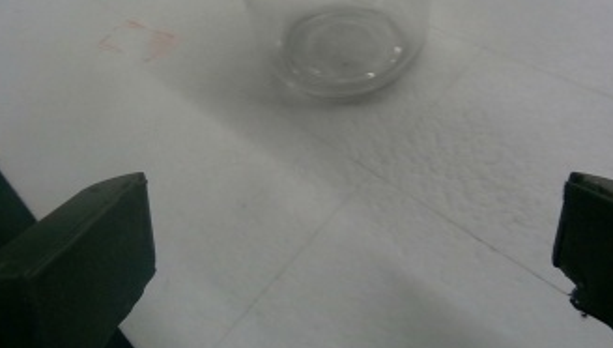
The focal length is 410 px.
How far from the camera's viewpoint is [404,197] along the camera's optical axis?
0.162 m

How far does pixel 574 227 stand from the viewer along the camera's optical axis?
83mm

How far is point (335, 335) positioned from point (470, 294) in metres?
0.048

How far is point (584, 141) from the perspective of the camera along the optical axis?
16.2cm

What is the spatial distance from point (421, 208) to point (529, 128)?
0.061 m

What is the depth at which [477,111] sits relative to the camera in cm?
17.8

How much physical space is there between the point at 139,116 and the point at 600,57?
227mm

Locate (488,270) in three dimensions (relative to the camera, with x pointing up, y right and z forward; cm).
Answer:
(-3.4, 6.4, 14.1)

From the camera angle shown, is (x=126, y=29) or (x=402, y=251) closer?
(x=402, y=251)

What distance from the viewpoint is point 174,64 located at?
228mm

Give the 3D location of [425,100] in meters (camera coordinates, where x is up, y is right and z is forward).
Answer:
(0.034, 0.055, 0.186)

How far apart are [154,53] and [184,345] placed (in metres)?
0.166

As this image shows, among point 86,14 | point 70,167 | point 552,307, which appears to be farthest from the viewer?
point 86,14

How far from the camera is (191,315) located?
15.1 centimetres

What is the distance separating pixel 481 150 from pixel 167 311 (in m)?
0.139

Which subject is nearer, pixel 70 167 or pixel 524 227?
pixel 524 227

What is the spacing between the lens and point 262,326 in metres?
0.144

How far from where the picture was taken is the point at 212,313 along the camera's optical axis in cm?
15.0

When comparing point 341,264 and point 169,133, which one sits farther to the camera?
point 169,133

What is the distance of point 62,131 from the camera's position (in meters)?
0.213

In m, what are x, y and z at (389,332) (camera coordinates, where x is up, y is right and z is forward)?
(-0.053, 0.028, 0.136)

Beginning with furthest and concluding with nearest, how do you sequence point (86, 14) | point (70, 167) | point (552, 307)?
point (86, 14)
point (70, 167)
point (552, 307)

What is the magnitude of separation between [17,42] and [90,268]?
270mm
